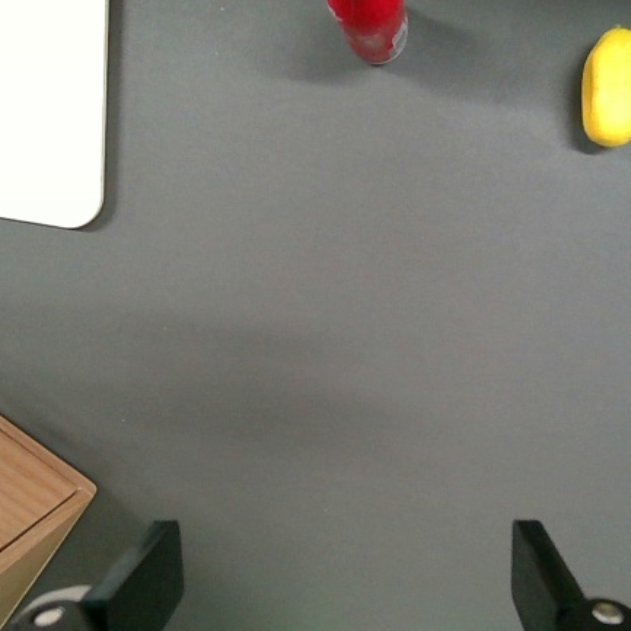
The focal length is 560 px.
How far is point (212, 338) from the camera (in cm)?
53.7
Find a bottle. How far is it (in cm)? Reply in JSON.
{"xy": [370, 16], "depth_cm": 35.2}
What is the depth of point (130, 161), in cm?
50.6
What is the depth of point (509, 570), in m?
0.567
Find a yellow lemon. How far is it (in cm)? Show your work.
Location: (617, 75)
Edge pixels: (615, 28), (615, 146)
Apparent size = 146 - 28 = 118 px
Physical size ≈ 8.6 cm
Distance from the camera = focal length × physical size / apparent size = 560 × 8.6 / 118 = 40.8 cm
